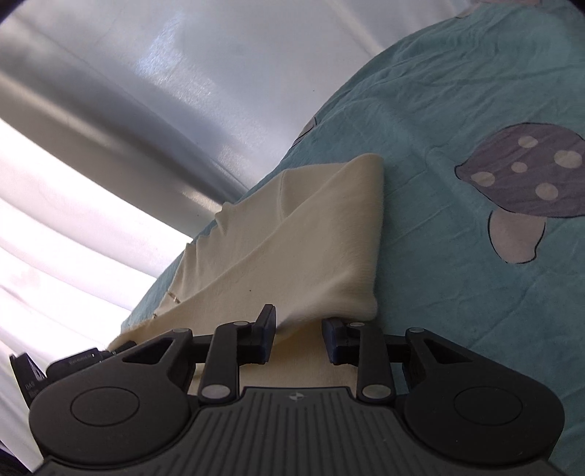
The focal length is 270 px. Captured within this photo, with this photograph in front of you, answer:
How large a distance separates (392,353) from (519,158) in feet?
0.453

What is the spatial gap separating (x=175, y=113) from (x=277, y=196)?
256 millimetres

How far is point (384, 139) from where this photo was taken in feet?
0.687

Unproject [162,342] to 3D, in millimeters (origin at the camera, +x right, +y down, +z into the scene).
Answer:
(-45, 31, 79)

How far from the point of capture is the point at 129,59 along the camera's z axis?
0.916 feet

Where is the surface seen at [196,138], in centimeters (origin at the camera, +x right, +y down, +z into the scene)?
(-17.3, -18.8, 41.2)

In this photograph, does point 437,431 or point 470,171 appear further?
point 470,171

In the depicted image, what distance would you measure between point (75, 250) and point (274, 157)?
1.689ft

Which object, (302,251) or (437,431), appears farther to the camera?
(302,251)

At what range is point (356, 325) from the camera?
0.097 meters

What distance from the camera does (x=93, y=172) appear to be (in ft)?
1.186

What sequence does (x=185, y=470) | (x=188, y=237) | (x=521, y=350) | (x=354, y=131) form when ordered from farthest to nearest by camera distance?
1. (x=188, y=237)
2. (x=354, y=131)
3. (x=521, y=350)
4. (x=185, y=470)

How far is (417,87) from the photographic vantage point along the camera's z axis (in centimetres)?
20.5

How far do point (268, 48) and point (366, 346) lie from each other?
41.7cm

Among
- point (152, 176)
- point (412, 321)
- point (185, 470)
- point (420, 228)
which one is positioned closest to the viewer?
point (185, 470)

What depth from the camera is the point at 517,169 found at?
4.55 inches

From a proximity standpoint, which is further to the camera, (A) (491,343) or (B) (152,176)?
(B) (152,176)

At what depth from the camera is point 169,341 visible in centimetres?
8.1

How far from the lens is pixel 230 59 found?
328mm

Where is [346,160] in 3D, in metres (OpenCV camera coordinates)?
(0.044, -0.082, 0.237)

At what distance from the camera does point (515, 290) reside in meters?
0.097

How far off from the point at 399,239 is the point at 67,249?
69.6 centimetres

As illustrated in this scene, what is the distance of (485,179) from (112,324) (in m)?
0.942
